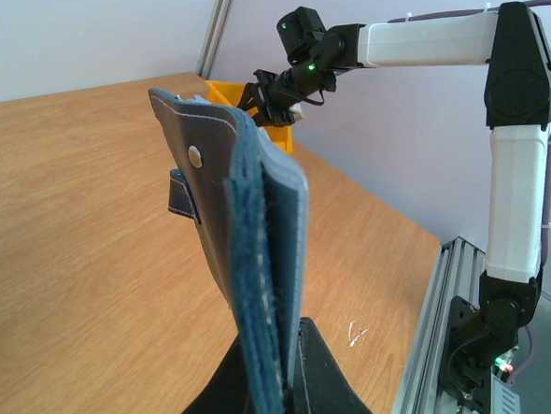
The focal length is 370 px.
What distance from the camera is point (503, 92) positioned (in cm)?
40.0

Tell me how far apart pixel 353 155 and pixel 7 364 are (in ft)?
2.314

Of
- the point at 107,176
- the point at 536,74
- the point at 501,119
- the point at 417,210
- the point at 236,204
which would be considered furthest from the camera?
the point at 417,210

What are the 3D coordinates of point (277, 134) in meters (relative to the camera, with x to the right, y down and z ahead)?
(0.005, -0.141, 0.709)

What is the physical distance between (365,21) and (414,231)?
42.9cm

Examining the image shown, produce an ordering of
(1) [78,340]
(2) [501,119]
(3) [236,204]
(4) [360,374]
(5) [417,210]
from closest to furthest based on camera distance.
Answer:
(3) [236,204]
(1) [78,340]
(2) [501,119]
(4) [360,374]
(5) [417,210]

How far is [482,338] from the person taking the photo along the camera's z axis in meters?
0.491

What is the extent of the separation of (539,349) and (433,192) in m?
0.339

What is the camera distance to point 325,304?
50.8 centimetres

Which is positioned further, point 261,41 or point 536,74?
point 261,41

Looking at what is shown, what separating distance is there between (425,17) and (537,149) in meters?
0.211

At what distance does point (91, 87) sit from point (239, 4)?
0.380 metres

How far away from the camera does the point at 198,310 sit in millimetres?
424

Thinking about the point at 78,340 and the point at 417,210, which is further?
the point at 417,210

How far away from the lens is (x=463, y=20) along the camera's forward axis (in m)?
0.418

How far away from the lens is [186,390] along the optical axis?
0.354 metres

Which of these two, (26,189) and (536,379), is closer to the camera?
(26,189)

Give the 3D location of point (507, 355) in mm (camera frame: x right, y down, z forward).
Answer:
(348, 222, 540)

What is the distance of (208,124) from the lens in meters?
0.094

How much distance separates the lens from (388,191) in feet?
2.698

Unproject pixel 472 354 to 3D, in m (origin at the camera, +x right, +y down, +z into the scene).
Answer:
(0.276, 0.207, 0.507)

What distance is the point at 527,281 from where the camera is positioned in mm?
440
